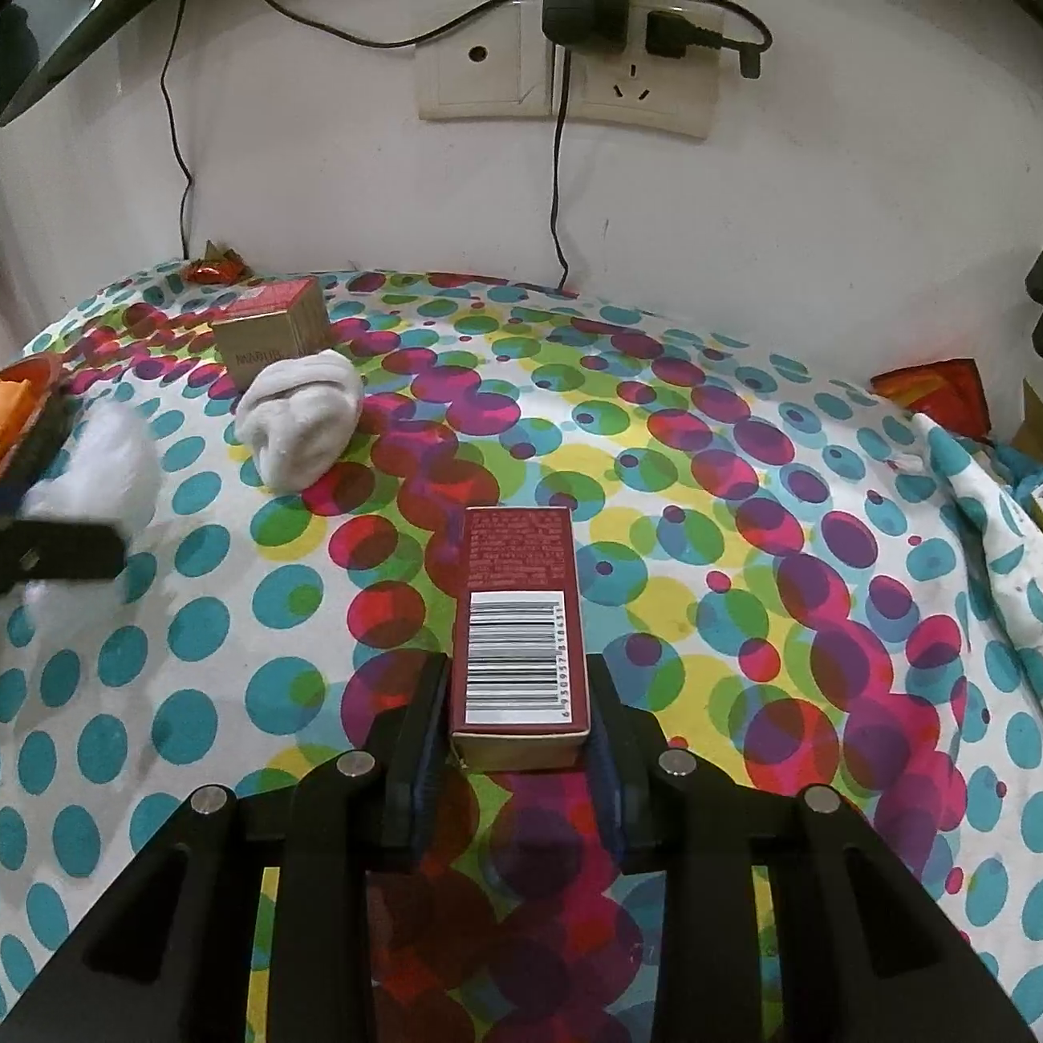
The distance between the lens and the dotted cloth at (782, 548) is 15.7 centimetres.
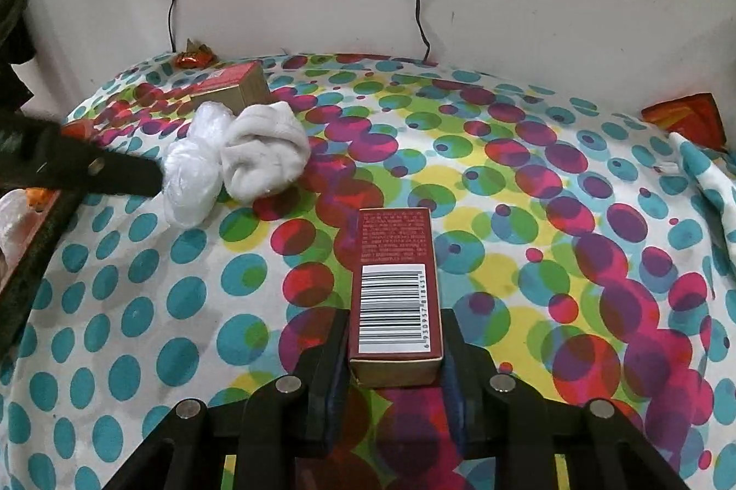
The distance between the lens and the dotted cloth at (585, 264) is 14.2 centimetres.
